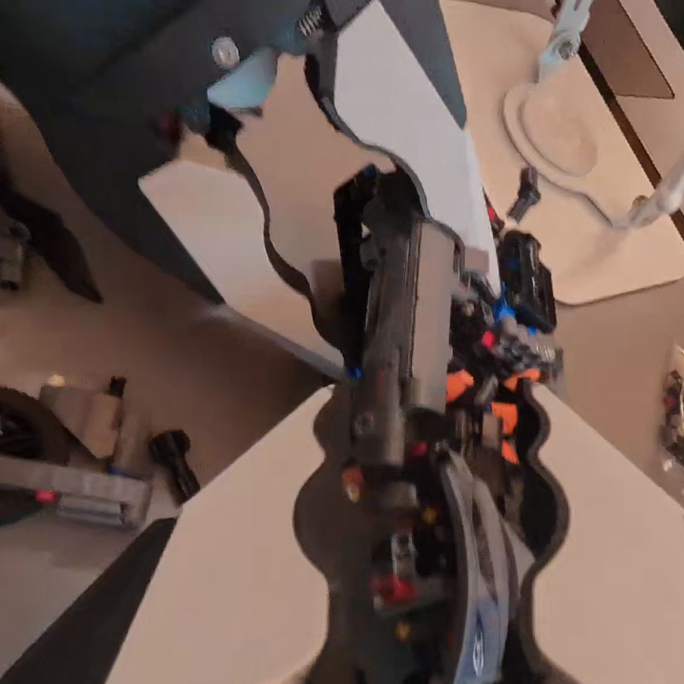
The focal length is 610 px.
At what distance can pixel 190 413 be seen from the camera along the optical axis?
9.30 inches

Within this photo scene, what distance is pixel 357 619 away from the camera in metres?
0.171

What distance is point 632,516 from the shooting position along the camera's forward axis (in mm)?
84

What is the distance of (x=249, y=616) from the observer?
0.073 meters

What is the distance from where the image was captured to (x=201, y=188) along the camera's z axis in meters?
0.179

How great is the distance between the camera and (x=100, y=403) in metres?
0.216

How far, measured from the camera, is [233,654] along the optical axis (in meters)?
0.068
